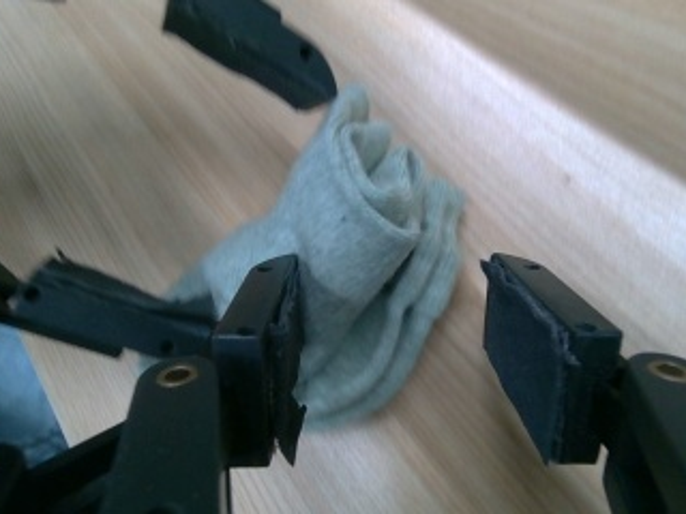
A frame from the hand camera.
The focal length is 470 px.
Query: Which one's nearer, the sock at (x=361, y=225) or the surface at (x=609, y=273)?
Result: The sock at (x=361, y=225).
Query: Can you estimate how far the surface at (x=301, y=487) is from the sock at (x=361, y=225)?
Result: 8 cm.
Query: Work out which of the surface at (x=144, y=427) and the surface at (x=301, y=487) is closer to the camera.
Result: The surface at (x=144, y=427).
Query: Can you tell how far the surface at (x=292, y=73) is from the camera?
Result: 10 cm.
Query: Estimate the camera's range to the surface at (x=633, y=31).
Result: 12 cm.
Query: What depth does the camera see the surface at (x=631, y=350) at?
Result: 10 cm.
